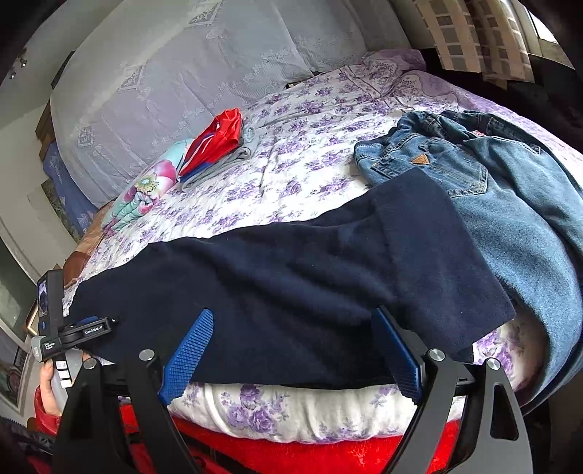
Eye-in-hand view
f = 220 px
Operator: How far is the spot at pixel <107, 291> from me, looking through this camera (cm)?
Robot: Around 33.4 cm.
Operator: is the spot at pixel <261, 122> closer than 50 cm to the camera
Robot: no
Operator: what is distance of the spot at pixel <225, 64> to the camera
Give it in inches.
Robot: 24.9 in from the camera.
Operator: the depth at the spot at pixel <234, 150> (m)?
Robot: About 0.565 m.
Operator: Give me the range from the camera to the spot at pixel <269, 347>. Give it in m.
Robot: About 0.141 m from the camera.
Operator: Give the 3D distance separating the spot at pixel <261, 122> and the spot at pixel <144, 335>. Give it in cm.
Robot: Around 73.7 cm, point to point.
